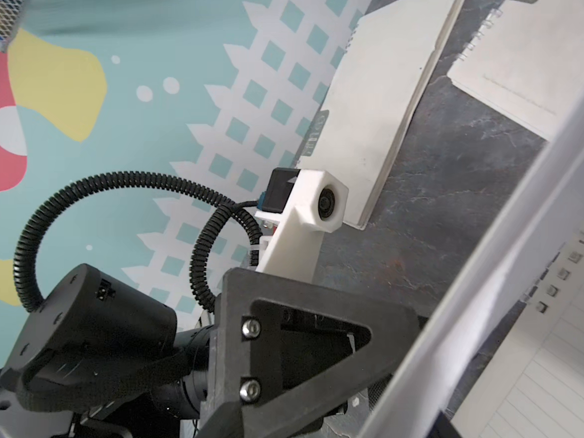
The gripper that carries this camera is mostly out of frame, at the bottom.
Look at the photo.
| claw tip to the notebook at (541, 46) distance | 0.283 m |
